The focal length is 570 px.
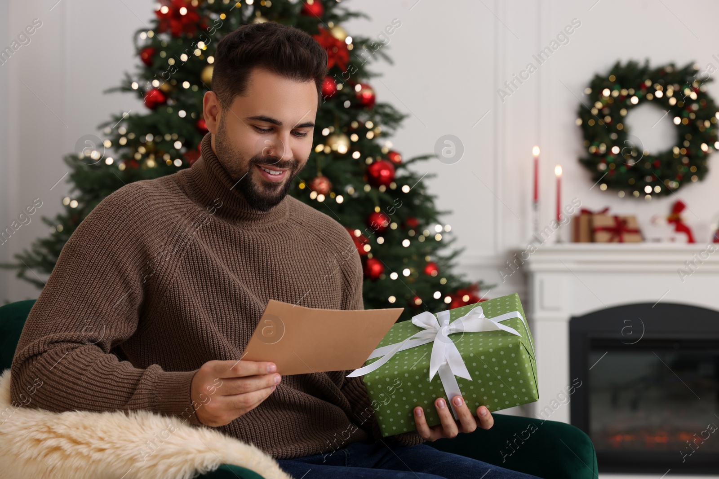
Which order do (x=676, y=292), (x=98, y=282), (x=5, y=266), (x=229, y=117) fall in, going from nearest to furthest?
(x=98, y=282)
(x=229, y=117)
(x=5, y=266)
(x=676, y=292)

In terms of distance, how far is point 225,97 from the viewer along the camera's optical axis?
1.14 m

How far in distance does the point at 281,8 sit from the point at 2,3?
1.81 meters

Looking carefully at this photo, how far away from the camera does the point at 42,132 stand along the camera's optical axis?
121 inches

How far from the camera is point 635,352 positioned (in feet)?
9.66

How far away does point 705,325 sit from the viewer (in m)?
2.86

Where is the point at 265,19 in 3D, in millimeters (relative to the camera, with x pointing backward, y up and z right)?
(-2232, 867, -370)

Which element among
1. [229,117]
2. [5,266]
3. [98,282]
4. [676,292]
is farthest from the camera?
[676,292]

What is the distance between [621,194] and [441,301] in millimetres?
1363

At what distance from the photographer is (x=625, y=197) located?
3033 mm

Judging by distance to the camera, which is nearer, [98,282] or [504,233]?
[98,282]

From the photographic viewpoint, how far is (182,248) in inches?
42.6

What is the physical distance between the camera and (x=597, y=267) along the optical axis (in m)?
2.86

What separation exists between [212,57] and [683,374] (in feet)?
9.00

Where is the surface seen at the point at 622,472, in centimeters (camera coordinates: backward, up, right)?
(-288, -118, 133)

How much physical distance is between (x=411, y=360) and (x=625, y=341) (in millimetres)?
2237

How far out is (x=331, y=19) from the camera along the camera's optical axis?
2287mm

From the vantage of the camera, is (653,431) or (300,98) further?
(653,431)

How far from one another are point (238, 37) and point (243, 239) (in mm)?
406

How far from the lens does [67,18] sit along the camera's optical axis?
3039 millimetres

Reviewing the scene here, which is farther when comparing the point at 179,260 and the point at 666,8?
the point at 666,8

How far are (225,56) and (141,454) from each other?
0.76 meters

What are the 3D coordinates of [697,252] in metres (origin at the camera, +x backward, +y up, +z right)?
(-2.78, -0.06, 1.65)
